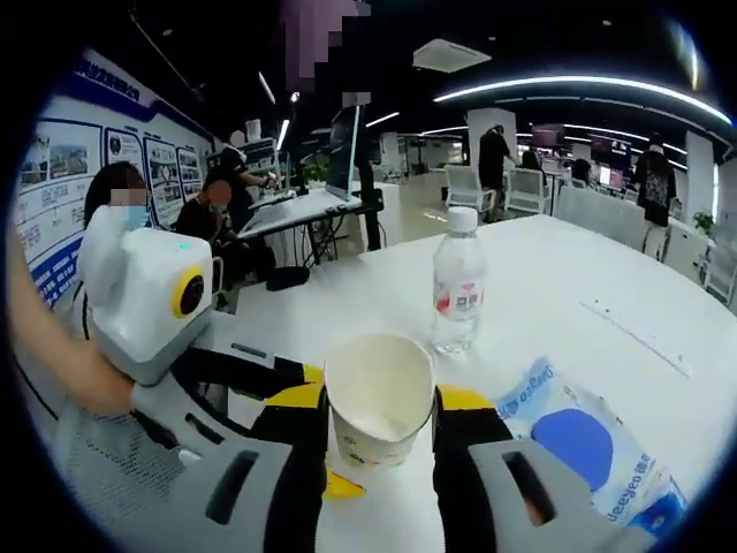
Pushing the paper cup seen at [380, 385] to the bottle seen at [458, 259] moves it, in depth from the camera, farther
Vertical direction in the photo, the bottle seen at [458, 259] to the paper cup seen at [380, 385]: down.
